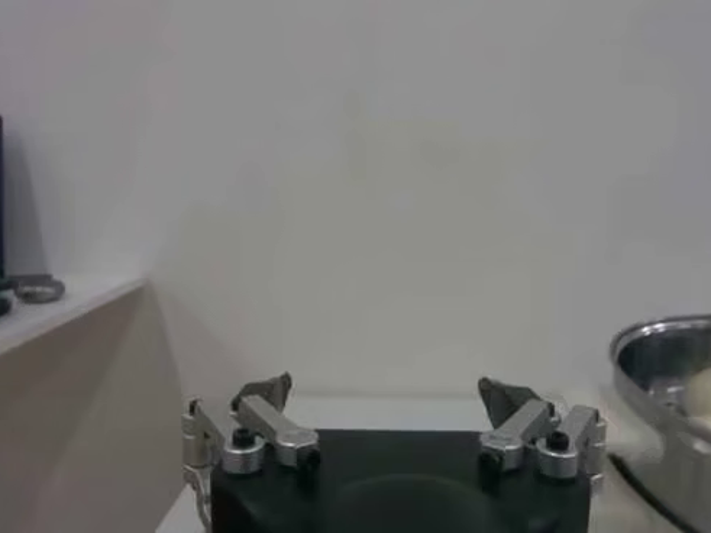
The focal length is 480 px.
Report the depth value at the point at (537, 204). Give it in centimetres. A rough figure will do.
70 cm
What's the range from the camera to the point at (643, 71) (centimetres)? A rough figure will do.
64 cm
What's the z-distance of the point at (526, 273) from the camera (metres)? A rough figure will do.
0.72 m
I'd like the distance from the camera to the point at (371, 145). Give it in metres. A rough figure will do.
0.71 m
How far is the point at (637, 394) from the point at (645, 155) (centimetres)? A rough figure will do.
48 cm
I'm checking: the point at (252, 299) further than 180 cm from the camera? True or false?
false
